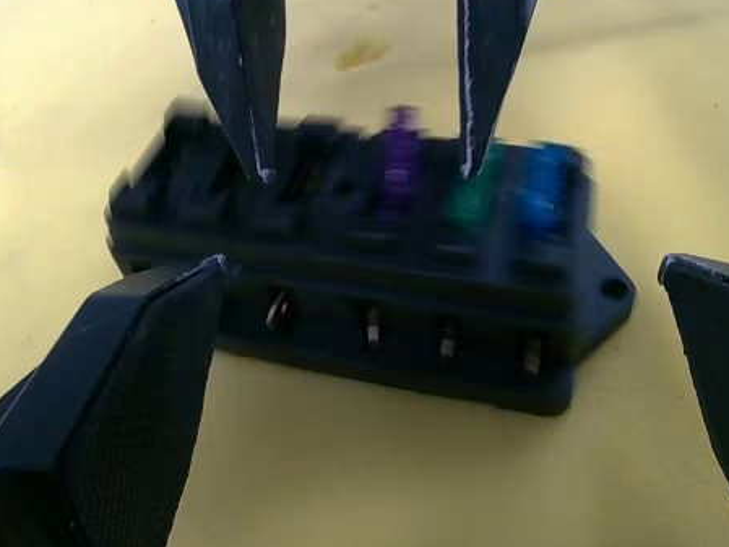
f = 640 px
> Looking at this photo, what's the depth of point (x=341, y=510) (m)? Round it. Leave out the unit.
0.11
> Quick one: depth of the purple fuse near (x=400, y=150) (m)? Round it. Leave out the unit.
0.13
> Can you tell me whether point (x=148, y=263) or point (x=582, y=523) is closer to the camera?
point (x=582, y=523)
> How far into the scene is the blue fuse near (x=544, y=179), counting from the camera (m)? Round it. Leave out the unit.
0.12
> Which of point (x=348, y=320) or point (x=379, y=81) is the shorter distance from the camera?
point (x=348, y=320)
